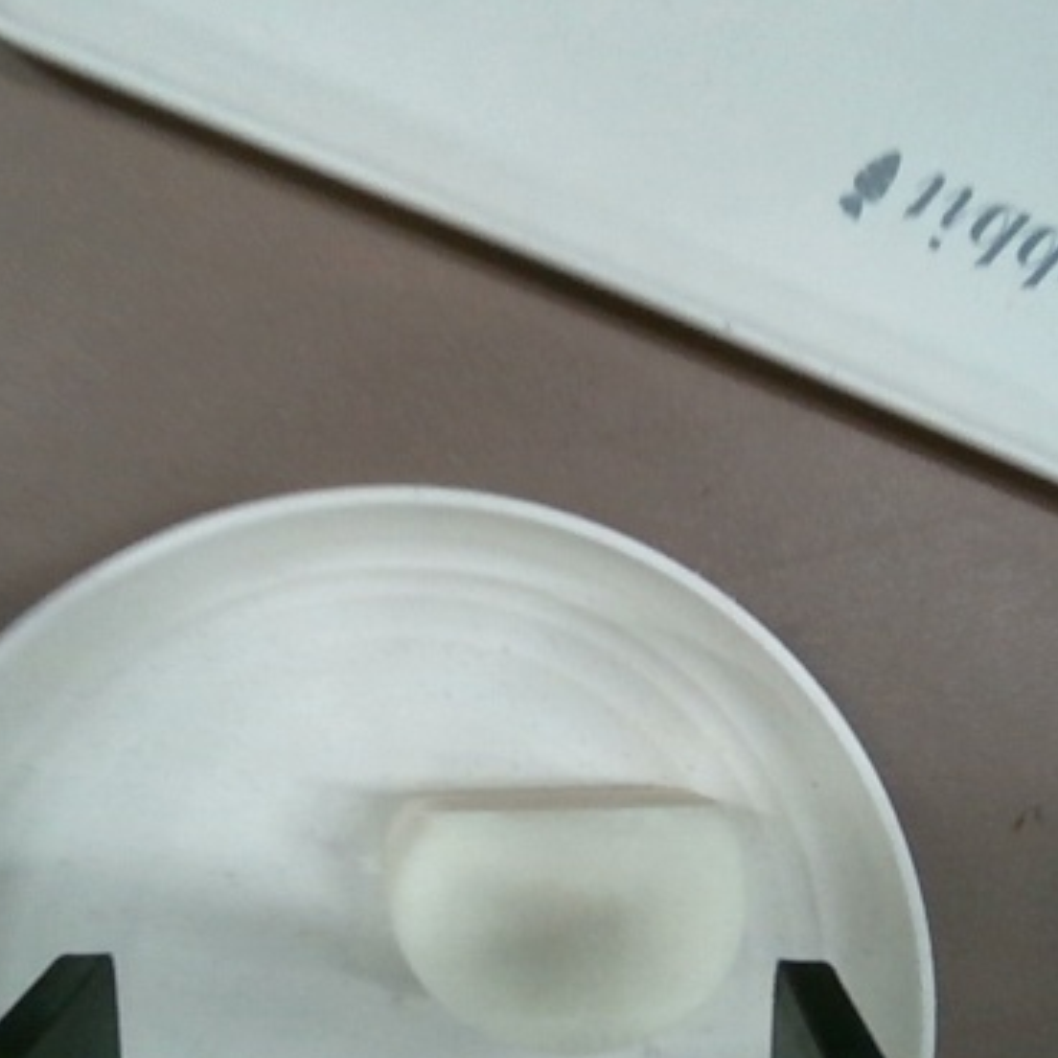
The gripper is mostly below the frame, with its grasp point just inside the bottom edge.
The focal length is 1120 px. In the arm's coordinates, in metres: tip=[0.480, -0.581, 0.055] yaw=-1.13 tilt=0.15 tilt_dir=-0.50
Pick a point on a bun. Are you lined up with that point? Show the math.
Bun: pixel (564, 909)
Where the gripper would land: (437, 974)
Gap right in the picture ≈ 0.022 m
Gap up in the picture ≈ 0.009 m
Picture right, in the arm's axes = (cos(yaw), sin(yaw)) = (cos(-1.13), sin(-1.13)) = (0.427, -0.904)
Picture up, in the arm's axes = (-sin(yaw), cos(yaw)) = (0.904, 0.427)
Move = gap right * picture right + gap up * picture up = 0.022 * (0.427, -0.904) + 0.009 * (0.904, 0.427) = (0.018, -0.016) m
Target = tip + move = (0.480, -0.581) + (0.018, -0.016) = (0.498, -0.597) m
Distance to move = sqrt(0.018^2 + (-0.016)^2) = 0.024 m
Lined up (within 0.02 m)? 0.024 >= 0.02, so no
